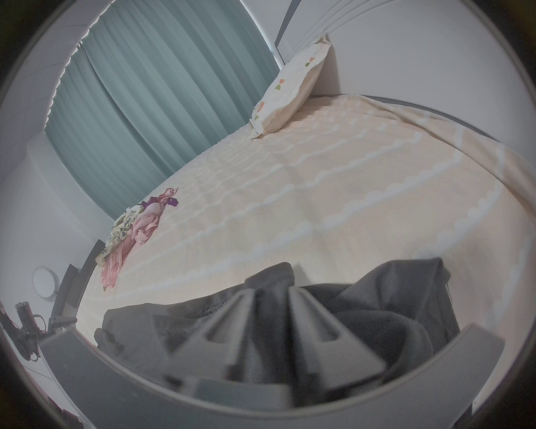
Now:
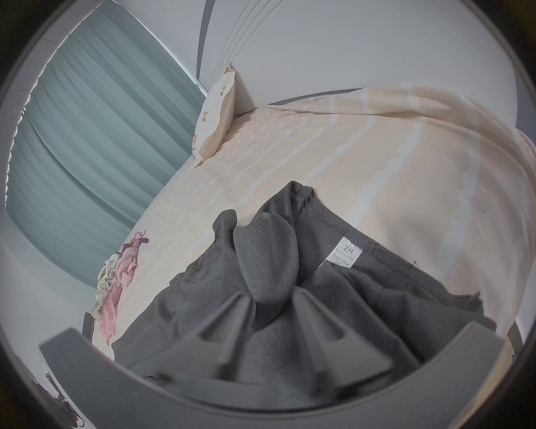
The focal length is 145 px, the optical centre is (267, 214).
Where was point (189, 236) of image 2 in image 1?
[227, 235]
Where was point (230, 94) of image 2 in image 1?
[317, 68]
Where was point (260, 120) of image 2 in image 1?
[346, 109]
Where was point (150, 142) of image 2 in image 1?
[208, 99]
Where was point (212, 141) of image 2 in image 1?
[281, 115]
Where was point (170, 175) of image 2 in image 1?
[220, 137]
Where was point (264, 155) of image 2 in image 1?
[361, 163]
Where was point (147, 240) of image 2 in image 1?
[176, 203]
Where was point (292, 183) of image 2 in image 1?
[434, 259]
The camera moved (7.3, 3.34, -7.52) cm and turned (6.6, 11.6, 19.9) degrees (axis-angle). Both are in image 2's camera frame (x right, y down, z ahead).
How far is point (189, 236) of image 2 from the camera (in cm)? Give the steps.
In image 1: (227, 235)
Lens distortion: too large to triangulate
Depth ~ 25.6 cm
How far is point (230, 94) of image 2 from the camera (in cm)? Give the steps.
In image 1: (317, 68)
Lens distortion: too large to triangulate
Depth ~ 45.3 cm
